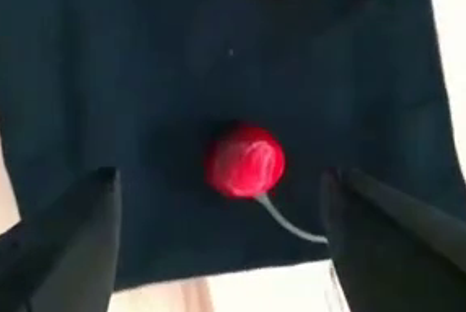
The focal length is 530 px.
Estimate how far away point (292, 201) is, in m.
0.160
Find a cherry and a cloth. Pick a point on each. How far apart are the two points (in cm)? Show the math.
Cherry: pixel (245, 159), depth ~ 15.1 cm
Cloth: pixel (144, 53), depth ~ 16.3 cm
Difference in the image plane ~ 4.3 cm
Depth difference = 16.3 - 15.1 = 1.2 cm
Total distance = sqrt(difference in the image plane**2 + depth difference**2) = sqrt(4.3**2 + 1.2**2) = 4.5 cm
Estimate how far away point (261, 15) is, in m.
0.160
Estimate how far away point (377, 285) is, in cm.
8.2
